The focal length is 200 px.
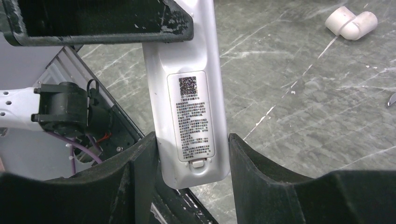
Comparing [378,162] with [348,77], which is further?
[348,77]

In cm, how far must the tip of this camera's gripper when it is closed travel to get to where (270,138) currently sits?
23.8

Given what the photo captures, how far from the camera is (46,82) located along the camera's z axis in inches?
22.48

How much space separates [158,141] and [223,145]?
1.69 inches

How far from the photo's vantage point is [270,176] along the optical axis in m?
0.069

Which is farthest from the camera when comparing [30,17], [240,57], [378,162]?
[240,57]

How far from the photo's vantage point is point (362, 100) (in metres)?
0.321

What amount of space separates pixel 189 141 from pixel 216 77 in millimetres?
44

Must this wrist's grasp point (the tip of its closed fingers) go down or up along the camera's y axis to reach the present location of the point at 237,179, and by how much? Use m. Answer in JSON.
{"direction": "down", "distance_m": 0.018}

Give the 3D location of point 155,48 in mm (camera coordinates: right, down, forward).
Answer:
(-27, -37, 120)

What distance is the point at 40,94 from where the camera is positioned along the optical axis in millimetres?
329

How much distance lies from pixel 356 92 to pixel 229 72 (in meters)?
0.216

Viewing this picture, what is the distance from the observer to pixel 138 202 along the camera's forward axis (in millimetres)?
97

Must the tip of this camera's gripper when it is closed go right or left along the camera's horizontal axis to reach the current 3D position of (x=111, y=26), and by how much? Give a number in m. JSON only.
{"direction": "left", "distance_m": 0.042}

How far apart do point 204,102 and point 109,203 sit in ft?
0.251

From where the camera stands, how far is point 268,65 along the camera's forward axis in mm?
384

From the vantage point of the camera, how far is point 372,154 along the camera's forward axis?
0.299 metres

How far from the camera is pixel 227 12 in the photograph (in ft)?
1.454

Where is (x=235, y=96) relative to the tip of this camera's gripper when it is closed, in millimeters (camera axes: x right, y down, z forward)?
(70, -47, 240)

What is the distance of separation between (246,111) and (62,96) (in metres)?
0.320

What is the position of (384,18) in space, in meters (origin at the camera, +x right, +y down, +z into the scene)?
(0.312, -0.158, 0.342)

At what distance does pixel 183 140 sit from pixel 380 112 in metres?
0.340

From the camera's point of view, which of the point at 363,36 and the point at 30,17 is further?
the point at 363,36

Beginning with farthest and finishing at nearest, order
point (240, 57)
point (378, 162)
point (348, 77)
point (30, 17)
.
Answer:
point (240, 57) → point (348, 77) → point (378, 162) → point (30, 17)

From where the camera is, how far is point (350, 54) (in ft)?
1.129

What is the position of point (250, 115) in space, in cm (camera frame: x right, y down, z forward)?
(8.9, 0.7, 37.1)

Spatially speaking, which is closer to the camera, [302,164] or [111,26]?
[111,26]
